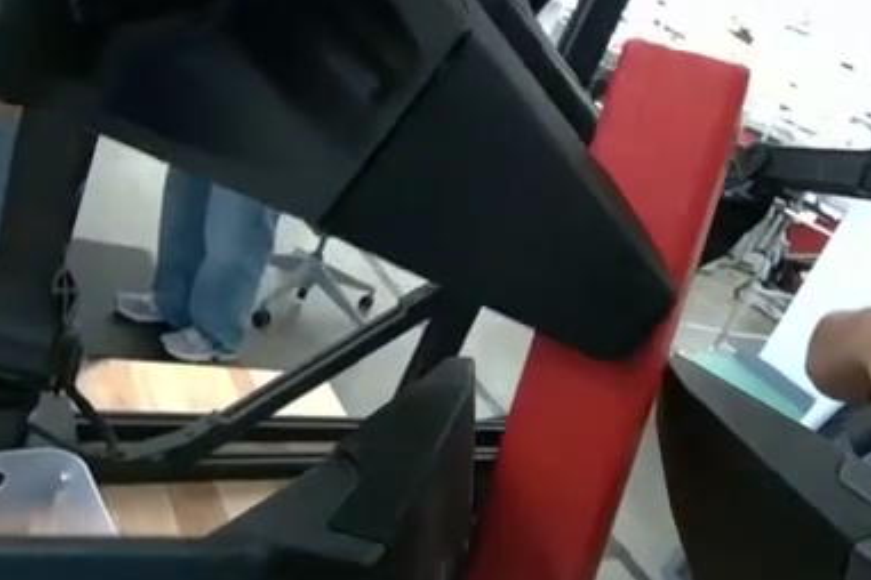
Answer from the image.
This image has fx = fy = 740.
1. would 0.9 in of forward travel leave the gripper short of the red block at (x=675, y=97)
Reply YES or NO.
NO
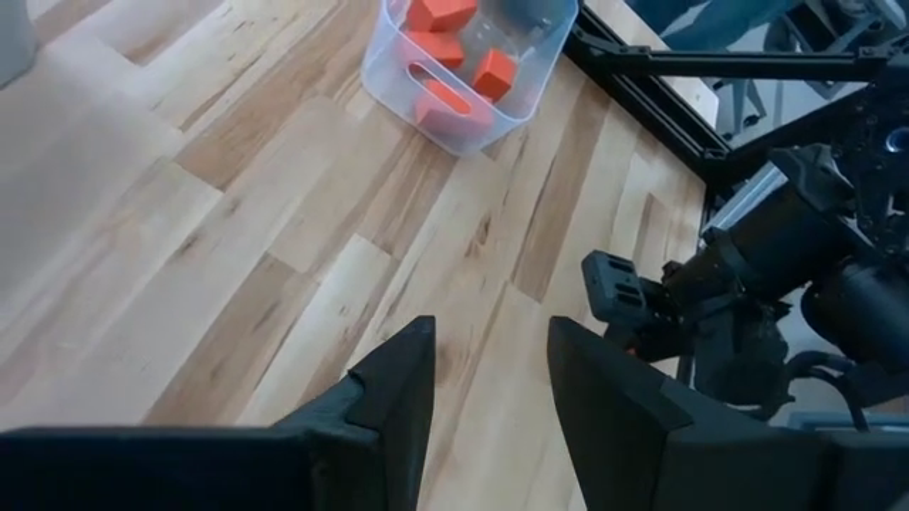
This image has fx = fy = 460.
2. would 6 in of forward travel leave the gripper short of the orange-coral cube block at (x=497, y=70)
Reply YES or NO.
YES
